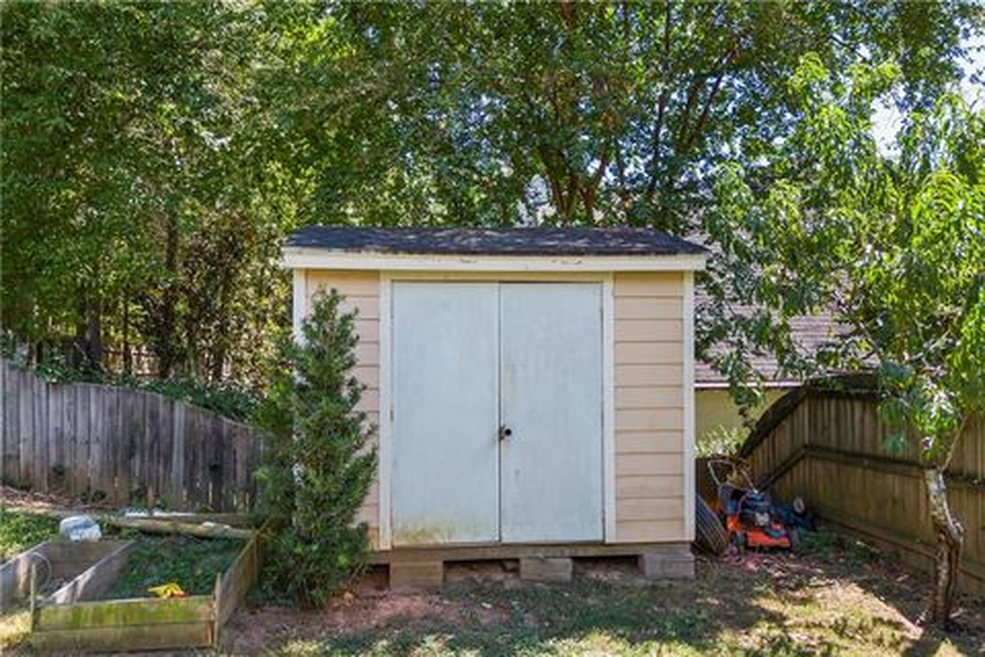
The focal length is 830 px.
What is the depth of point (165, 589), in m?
4.79
